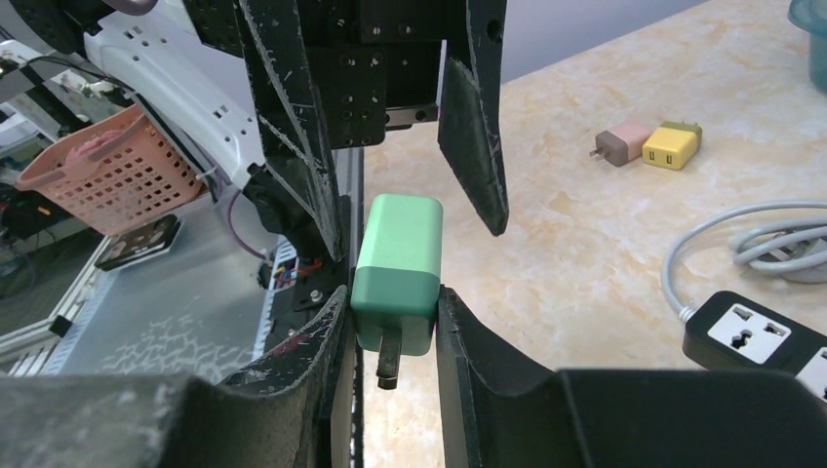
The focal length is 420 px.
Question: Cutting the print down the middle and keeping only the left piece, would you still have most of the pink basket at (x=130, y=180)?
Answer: yes

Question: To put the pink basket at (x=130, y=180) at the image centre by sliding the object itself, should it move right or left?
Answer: right

